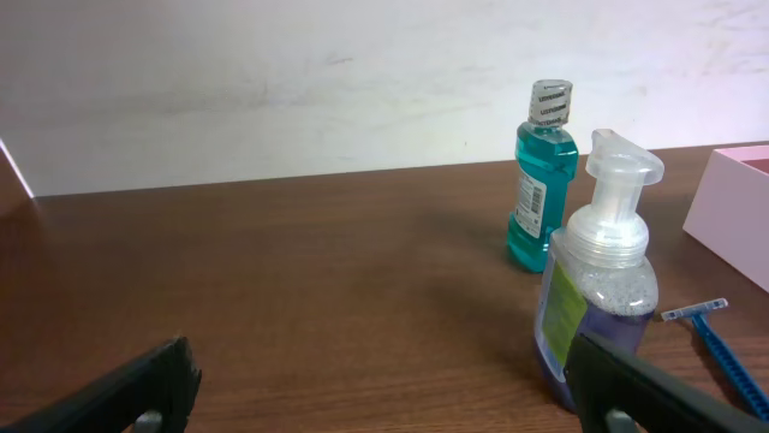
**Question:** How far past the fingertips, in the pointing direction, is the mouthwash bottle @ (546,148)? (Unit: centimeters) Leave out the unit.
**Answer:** 25.3

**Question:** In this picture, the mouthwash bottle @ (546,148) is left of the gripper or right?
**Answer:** right

